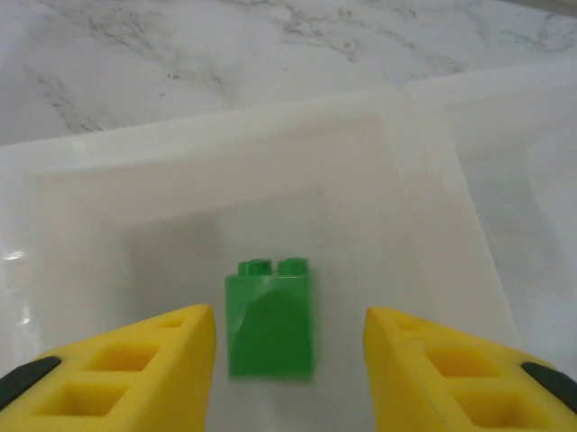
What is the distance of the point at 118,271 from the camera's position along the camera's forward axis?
0.149 m

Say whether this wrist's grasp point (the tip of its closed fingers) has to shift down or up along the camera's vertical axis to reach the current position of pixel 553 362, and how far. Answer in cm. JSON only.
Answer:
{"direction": "down", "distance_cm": 4.8}

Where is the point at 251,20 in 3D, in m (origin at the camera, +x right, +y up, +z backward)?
(-0.020, 0.111, -0.201)

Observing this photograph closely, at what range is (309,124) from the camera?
108mm

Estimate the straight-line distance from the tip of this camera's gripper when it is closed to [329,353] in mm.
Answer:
84

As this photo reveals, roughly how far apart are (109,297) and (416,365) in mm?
115

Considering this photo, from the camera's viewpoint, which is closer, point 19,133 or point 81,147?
point 81,147

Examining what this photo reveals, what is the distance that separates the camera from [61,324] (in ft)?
0.314

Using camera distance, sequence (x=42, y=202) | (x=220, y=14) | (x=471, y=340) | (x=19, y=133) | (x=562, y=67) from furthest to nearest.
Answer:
(x=220, y=14) → (x=19, y=133) → (x=562, y=67) → (x=42, y=202) → (x=471, y=340)

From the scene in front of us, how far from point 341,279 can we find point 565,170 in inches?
6.05

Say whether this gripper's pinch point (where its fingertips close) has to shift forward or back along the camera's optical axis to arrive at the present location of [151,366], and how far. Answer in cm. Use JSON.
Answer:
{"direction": "back", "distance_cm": 3.3}

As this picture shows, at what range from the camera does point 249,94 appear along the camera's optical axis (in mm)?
191

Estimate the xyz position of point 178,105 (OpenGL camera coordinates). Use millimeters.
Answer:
(-57, 57, -185)

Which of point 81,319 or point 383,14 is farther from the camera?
point 383,14

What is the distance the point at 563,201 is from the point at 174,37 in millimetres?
239

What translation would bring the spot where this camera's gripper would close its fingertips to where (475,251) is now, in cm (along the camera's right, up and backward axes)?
(5.5, 1.9, -1.0)

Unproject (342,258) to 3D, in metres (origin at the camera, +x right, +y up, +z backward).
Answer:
(0.027, -0.022, -0.177)

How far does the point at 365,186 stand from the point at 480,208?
6.9cm

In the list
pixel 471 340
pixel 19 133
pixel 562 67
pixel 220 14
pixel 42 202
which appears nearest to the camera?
pixel 471 340

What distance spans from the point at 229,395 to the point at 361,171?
119 mm

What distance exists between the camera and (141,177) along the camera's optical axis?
0.108 metres

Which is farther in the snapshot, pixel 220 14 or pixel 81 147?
pixel 220 14

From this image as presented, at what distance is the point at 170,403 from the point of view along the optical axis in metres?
0.064

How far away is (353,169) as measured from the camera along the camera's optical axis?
159mm

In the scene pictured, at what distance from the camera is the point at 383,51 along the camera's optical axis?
0.207 m

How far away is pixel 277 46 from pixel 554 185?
0.590ft

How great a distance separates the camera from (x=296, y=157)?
12.8 cm
